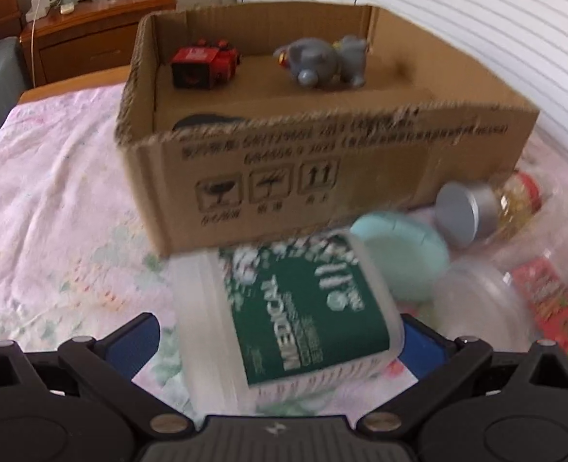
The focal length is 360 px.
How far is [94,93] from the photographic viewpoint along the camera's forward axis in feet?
1.02

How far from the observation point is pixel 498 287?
12.7 cm

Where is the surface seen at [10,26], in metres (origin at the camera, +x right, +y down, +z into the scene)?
(-0.846, -0.637, 0.748)

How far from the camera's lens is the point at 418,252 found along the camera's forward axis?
0.580 ft

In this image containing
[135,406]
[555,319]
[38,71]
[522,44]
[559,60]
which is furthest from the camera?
[38,71]

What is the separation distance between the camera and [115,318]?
163 mm

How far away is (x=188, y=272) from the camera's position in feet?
0.44

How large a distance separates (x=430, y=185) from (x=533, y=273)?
8.7 cm

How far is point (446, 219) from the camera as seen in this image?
0.20 metres

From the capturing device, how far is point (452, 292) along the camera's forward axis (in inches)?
5.92

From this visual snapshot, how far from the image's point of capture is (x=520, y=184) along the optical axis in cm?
18.8

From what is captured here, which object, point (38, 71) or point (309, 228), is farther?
point (38, 71)

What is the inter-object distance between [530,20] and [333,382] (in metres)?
0.54

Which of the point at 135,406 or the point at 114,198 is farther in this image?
the point at 114,198

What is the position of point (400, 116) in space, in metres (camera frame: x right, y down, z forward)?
(0.055, -0.054, 0.160)

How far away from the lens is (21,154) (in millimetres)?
246

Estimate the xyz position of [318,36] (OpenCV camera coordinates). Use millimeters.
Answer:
(39, -213, 355)

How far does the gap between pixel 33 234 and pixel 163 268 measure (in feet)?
0.32

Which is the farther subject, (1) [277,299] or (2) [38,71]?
(2) [38,71]

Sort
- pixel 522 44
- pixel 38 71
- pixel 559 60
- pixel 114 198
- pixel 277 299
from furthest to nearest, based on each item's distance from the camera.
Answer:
pixel 38 71
pixel 522 44
pixel 559 60
pixel 114 198
pixel 277 299

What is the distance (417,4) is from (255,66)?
1.379 ft

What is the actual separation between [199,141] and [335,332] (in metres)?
0.09

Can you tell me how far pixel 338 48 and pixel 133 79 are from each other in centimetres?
17.7
